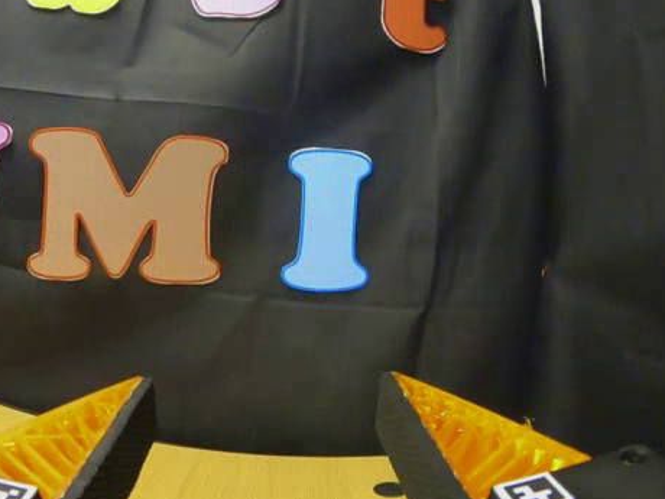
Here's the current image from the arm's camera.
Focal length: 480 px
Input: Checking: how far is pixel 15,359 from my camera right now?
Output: 29.3 inches.
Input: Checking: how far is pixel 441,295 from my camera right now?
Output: 35.5 inches.
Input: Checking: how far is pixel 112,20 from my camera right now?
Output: 32.6 inches.
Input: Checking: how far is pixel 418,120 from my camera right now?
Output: 37.5 inches.
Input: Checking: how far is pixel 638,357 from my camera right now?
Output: 28.4 inches.
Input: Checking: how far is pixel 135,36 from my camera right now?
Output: 32.9 inches.
